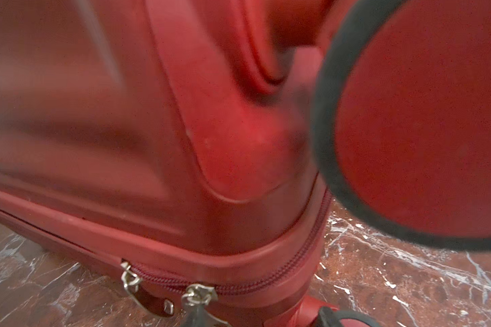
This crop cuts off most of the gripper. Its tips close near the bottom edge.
Relative to the end effector, the zipper seen at (177, 285) falls on the left.
Projected onto the approach axis, the distance from the fingertips to the zipper seen at (177, 285) comes to 1.1 cm.
For the jaws to point directly at the suitcase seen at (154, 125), the camera frame direction is up.
In the end effector frame, the vertical misalignment between the approach axis and the zipper seen at (177, 285) is 0.6 cm up.
The camera is separated from the suitcase by 5.6 cm.
The lateral offset of the suitcase from the gripper fingertips is 2.6 cm left.
